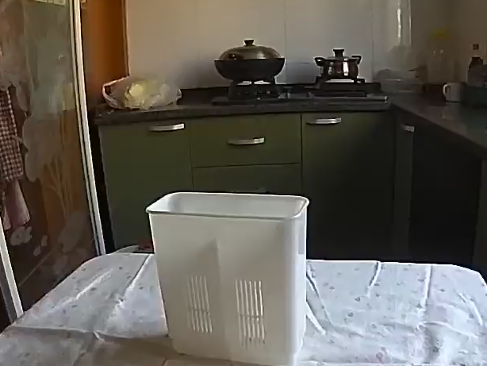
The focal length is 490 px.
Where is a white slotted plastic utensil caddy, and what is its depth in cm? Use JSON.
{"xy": [228, 252], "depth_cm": 42.9}
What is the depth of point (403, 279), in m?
0.636
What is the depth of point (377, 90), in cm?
237.2
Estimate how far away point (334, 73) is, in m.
2.136
